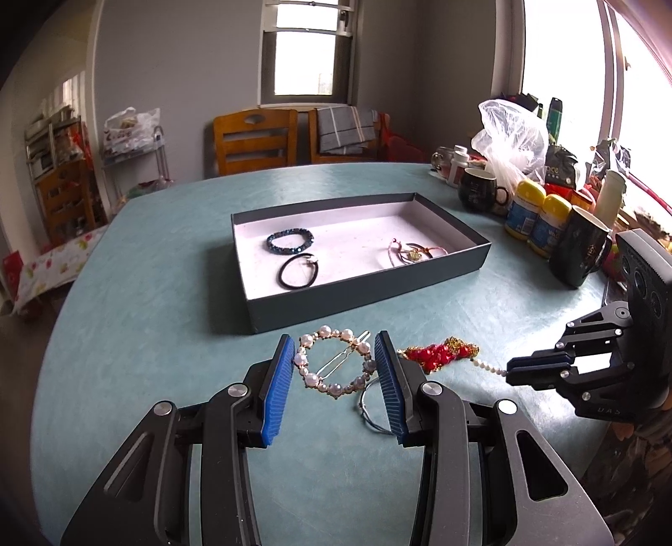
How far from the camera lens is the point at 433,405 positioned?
0.233ft

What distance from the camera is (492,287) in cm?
28.4

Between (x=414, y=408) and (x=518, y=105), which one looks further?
(x=518, y=105)

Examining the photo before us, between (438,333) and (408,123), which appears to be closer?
(438,333)

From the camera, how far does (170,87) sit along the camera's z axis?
80.0cm

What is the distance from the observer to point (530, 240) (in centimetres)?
37.8

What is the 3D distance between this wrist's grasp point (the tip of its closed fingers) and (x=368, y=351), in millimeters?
18

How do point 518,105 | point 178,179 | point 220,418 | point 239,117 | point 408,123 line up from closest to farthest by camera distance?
point 220,418, point 518,105, point 239,117, point 178,179, point 408,123

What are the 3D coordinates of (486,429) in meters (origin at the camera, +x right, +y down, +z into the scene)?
(0.048, 0.048, 0.062)

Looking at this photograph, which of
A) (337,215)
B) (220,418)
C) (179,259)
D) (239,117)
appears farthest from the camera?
(239,117)

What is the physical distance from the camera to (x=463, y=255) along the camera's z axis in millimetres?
270

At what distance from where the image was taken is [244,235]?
1.077 feet

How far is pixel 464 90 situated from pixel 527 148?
810 millimetres

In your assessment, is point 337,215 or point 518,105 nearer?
point 337,215

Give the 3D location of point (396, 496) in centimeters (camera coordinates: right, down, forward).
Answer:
(3.8, 13.8, 11.6)

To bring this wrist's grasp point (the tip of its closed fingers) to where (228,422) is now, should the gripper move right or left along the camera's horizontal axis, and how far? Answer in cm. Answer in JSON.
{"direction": "left", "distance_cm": 3.0}

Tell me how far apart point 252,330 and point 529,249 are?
0.47 meters

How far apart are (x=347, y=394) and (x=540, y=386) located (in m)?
0.15

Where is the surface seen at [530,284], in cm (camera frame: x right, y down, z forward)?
(27.8, 1.0, 29.5)

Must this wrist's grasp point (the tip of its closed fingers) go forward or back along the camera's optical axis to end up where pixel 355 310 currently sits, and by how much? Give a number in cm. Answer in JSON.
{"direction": "forward", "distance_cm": 11.7}

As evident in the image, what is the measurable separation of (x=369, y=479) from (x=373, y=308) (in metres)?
0.16

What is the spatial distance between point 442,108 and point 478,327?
1.34 m

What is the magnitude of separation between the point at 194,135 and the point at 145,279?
1.15m

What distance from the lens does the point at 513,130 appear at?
39.6 centimetres

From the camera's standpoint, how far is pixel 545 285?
29.4cm

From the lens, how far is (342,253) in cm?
31.8

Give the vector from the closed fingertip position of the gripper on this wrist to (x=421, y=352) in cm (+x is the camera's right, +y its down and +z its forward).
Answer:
(7.1, 2.6, 6.7)
